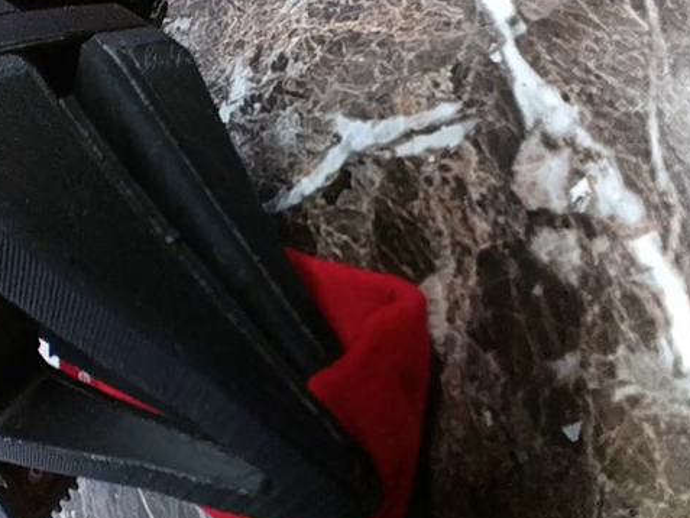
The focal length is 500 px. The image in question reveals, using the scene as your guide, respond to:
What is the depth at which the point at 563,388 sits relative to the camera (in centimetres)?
7.9

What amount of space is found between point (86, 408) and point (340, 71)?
0.088 m

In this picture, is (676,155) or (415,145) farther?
(415,145)

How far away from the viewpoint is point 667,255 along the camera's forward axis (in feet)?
0.228

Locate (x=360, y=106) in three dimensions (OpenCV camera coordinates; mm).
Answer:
(3, -34, 106)

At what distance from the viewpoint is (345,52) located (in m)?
0.109

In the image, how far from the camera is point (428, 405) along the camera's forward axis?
93 millimetres

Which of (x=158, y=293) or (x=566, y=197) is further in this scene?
(x=566, y=197)

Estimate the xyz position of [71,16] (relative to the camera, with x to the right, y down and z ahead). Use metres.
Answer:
(-0.039, -0.035, 0.059)

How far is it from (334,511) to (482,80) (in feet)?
0.264

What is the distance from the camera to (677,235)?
6.9 centimetres

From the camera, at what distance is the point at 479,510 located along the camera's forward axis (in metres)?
0.085

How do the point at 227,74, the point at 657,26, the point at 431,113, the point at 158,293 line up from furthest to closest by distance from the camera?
the point at 227,74 > the point at 431,113 > the point at 657,26 > the point at 158,293

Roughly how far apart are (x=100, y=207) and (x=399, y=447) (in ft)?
0.189

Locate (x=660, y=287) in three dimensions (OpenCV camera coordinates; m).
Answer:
(0.052, 0.004, 0.070)

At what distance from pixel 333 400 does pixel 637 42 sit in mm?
79

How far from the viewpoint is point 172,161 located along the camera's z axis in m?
0.058

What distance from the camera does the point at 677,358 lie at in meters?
0.067

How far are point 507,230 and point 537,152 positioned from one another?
1.5cm

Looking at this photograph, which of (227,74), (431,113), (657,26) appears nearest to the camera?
(657,26)

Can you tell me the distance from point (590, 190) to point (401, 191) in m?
0.038

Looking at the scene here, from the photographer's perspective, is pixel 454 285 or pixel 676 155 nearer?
pixel 676 155

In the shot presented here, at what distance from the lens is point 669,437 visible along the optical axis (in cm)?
6.7
